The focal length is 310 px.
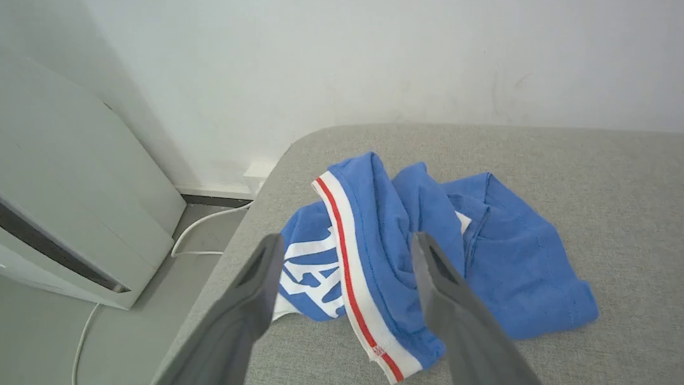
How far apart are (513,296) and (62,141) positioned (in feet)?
2.47

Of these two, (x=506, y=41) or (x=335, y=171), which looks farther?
(x=506, y=41)

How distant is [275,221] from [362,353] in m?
0.18

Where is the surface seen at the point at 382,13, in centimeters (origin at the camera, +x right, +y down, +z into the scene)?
(6.0, -26.8, 47.2)

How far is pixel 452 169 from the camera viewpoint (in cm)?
34.4

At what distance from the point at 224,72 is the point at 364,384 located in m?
0.62

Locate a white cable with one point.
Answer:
(78, 352)

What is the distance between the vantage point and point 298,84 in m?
0.61

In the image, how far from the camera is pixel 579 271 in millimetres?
227

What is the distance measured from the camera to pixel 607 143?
0.34 m

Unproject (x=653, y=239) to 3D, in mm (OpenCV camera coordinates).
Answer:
(252, 38, 234)

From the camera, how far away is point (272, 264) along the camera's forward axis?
90 millimetres

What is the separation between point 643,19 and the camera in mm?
368

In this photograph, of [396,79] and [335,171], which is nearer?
[335,171]

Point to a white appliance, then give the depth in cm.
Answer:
[37, 186], 55.0 cm

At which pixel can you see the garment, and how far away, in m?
[513,278], 0.232 m

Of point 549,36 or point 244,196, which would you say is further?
point 244,196

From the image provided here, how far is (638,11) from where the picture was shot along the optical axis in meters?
0.36

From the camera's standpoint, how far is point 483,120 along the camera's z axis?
1.777ft

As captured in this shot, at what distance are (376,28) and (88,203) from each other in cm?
64.4
